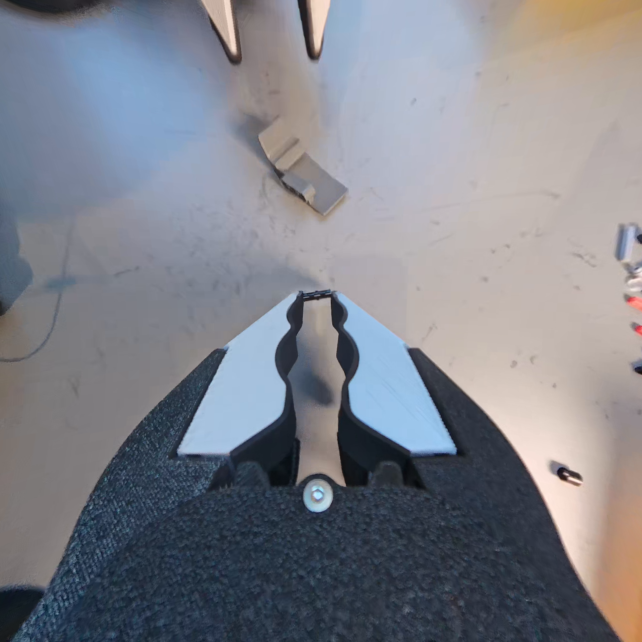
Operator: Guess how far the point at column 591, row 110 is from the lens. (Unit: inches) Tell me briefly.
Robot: The distance from the camera to the point at column 591, row 110 is 7.4 in.
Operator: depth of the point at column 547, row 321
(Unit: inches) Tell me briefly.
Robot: The point at column 547, row 321 appears at a camera distance of 6.6 in.
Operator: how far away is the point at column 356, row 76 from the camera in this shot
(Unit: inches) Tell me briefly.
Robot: The distance between the lens and the point at column 356, row 76 is 7.2 in.
